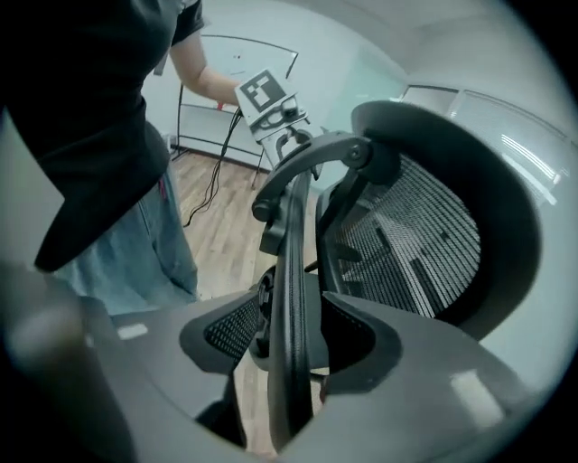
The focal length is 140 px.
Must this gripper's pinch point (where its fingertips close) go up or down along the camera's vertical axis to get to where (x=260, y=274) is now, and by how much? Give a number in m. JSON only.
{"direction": "down", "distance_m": 0.330}

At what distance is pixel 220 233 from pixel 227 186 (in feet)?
2.39

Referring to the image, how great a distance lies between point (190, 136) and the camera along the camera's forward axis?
1.67 m

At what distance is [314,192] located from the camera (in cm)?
246.3

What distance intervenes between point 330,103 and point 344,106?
0.661ft

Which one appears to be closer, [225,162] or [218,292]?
[218,292]

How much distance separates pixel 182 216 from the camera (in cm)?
109.4

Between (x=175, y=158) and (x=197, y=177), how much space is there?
1.962ft

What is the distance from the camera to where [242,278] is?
1001mm

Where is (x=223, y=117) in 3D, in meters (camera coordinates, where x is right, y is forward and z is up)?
(-0.944, 1.525, 1.601)

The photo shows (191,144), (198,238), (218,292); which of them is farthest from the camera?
(191,144)

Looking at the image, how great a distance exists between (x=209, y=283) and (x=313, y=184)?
2177 millimetres

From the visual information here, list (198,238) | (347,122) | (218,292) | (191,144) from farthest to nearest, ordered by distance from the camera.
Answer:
(191,144), (347,122), (198,238), (218,292)

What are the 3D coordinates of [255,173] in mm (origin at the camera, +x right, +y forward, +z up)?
(-541, 2043, 878)

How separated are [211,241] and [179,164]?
1422mm

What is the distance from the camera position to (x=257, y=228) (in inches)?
54.45

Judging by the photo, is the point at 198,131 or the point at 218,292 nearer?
the point at 218,292

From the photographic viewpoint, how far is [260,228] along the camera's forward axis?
1398mm

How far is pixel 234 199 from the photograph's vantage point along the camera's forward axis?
4.908 ft

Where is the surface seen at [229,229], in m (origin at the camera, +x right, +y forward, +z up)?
(-0.561, 1.228, -0.007)

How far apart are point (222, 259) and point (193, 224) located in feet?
1.42

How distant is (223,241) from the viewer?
1.12 meters

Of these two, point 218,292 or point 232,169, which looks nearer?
point 218,292

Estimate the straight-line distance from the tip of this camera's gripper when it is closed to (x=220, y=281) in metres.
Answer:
1.01

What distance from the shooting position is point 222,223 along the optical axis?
48.43 inches

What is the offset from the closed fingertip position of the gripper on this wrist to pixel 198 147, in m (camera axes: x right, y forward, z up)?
(-1.489, 1.700, 1.379)

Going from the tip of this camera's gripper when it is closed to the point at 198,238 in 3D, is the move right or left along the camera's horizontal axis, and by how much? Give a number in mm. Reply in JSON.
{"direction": "left", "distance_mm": 766}
